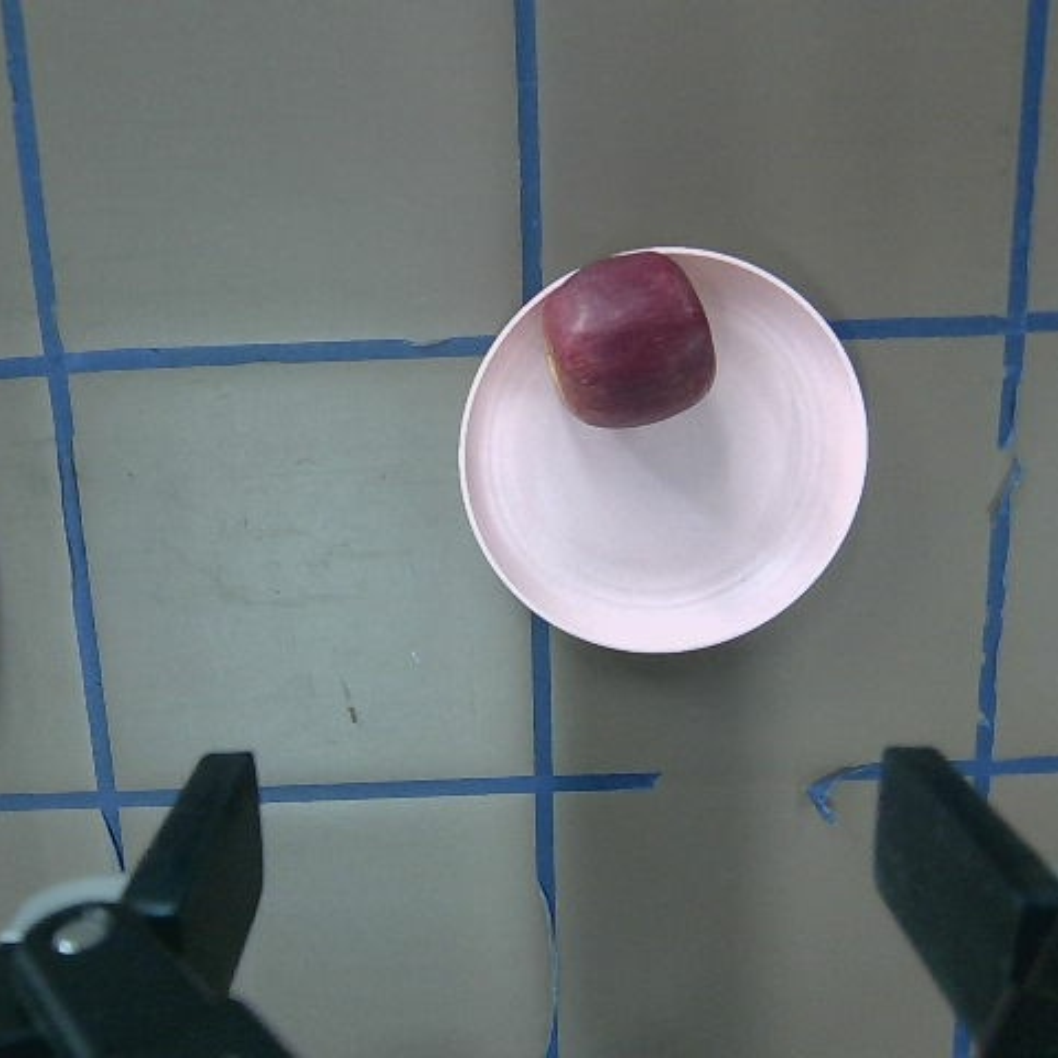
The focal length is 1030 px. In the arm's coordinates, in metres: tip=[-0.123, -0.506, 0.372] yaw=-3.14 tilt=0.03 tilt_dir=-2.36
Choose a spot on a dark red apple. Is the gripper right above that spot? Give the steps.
Dark red apple: at (629, 336)
Spot straight below the gripper: (517, 467)
Gap right in the picture ≈ 0.046 m
Gap up in the picture ≈ 0.064 m
Picture right, in the arm's axes = (cos(yaw), sin(yaw)) = (cos(-3.14), sin(-3.14)) = (-1.000, -0.002)
Picture up, in the arm's axes = (-sin(yaw), cos(yaw)) = (0.002, -1.000)
Move = gap right × picture right + gap up × picture up = 0.046 × (-1.000, -0.002) + 0.064 × (0.002, -1.000) = (-0.046, -0.064) m
Goal = tip + move = (-0.123, -0.506) + (-0.046, -0.064) = (-0.169, -0.570) m
Distance to move = √((-0.046)² + (-0.064)²) = 0.079 m
Lined up (within 0.02 m)? 0.079 ≥ 0.02, so no
